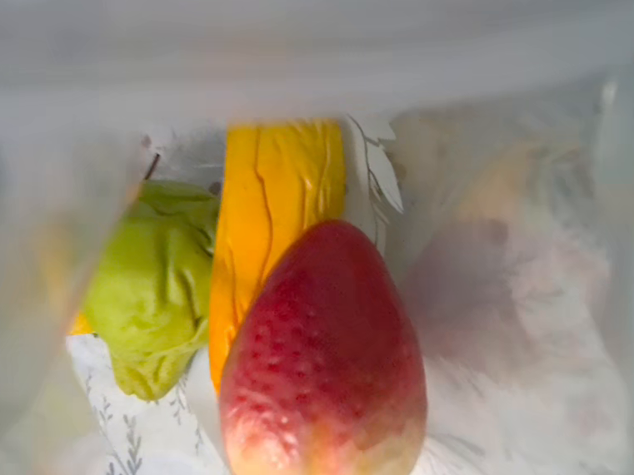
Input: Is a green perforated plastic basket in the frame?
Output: no
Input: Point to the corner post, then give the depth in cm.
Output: No corner post in view, so I can't say.
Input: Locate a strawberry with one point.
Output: (325,363)
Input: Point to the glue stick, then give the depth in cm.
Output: I don't see a glue stick.
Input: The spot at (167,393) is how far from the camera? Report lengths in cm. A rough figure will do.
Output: That's 25cm.
